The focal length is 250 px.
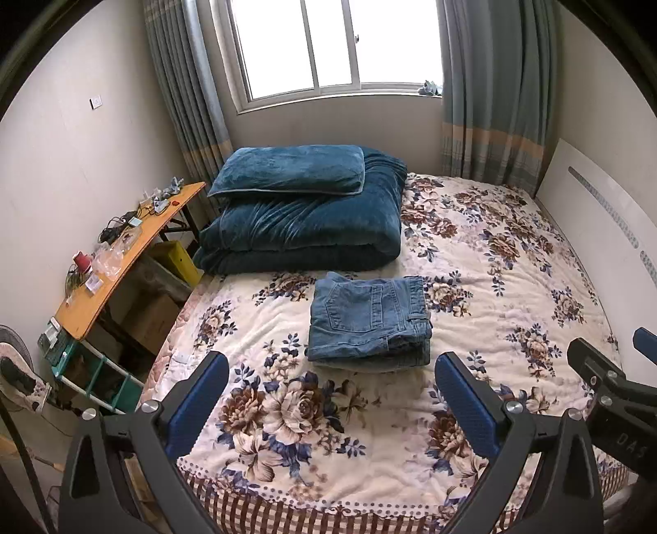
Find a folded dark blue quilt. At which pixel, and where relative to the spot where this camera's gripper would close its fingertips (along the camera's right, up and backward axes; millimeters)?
[304, 230], offset (-94, 198, -741)

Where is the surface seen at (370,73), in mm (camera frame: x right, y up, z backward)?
(278, 1426, -1289)

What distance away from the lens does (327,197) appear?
3.143 ft

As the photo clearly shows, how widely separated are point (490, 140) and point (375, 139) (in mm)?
815

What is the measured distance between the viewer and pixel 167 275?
1.311 m

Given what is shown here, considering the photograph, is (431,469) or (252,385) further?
(252,385)

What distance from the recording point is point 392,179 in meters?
1.109

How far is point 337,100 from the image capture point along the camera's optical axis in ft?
4.443

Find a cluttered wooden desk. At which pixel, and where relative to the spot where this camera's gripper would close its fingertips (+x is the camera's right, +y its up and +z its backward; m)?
(126,260), offset (-0.980, 0.110, -0.754)

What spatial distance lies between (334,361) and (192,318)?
2.085ft

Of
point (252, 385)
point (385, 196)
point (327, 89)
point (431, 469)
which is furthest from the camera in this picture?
point (327, 89)

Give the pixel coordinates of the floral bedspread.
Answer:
(513,288)

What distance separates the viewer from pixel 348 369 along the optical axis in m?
0.586

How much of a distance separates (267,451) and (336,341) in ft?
1.118

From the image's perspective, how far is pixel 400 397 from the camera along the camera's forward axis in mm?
560

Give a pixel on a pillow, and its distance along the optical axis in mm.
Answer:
[288,169], 986 mm

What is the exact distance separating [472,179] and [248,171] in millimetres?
1504

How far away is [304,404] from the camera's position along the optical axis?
22.81 inches

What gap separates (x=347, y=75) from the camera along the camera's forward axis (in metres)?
1.314

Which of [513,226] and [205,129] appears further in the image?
[205,129]

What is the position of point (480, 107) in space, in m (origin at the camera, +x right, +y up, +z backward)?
(0.954, 1.072, -1.078)
